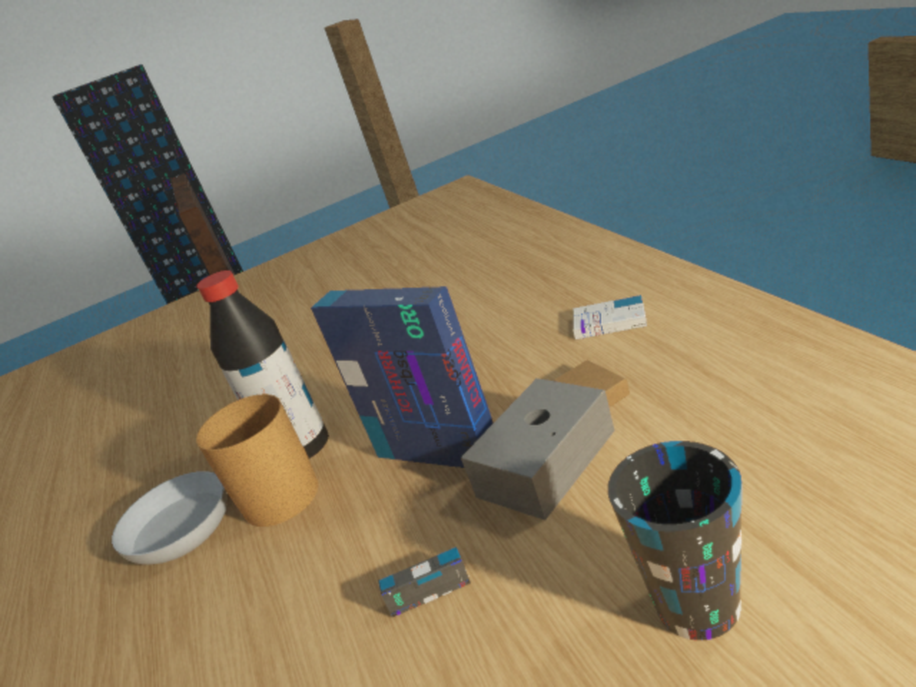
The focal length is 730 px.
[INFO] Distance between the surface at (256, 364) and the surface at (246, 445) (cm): 8.2
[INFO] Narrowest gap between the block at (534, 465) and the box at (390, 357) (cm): 0.8
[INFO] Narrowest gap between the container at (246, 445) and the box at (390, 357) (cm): 5.2
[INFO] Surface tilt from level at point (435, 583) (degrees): 90
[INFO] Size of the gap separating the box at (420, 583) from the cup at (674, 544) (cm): 11.6
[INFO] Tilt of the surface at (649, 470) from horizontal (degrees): 84
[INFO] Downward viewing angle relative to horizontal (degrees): 28
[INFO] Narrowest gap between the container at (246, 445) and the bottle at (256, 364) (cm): 0.7
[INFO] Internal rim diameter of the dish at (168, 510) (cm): 9.4
